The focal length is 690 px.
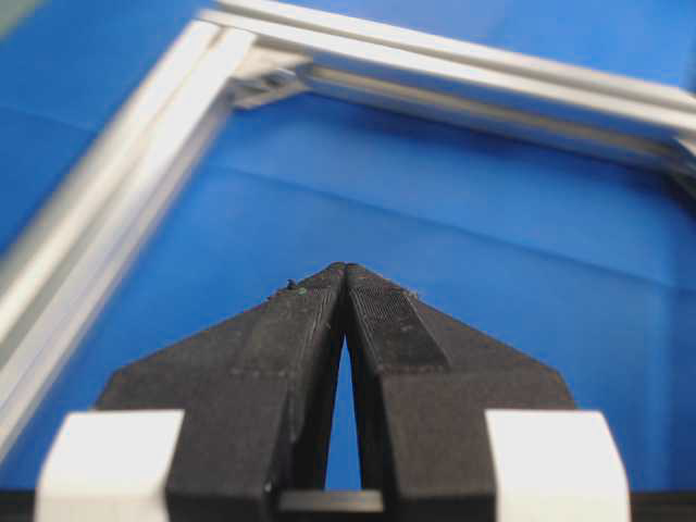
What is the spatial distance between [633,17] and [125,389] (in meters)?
0.43

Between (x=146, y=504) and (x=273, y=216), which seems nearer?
(x=146, y=504)

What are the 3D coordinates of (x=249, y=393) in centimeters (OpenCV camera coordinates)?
(-0.9, 1.4, 7.3)

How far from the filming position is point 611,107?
1.047ft

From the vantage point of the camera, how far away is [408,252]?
290 mm

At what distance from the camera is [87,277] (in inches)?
9.49

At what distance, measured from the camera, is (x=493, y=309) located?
27.4 cm

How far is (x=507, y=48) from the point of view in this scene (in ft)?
1.28

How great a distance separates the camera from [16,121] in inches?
12.92

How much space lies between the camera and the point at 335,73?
0.35 metres

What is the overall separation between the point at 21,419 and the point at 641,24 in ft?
1.30

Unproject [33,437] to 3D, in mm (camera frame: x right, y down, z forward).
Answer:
(-100, 60, 229)

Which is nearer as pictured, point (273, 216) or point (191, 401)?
point (191, 401)

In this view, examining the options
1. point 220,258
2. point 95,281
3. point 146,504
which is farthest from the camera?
point 220,258

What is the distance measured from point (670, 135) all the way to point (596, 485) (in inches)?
11.60

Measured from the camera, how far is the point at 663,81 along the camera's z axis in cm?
37.9

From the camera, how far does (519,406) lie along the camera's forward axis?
0.07m

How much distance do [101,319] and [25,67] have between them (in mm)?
169

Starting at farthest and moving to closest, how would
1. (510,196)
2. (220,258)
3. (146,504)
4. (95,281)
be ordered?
(510,196) > (220,258) > (95,281) > (146,504)

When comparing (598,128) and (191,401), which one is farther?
(598,128)

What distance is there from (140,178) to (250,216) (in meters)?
0.05

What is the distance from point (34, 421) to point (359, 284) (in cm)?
15.5

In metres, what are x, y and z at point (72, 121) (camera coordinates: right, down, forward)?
(-0.126, -0.065, 0.331)
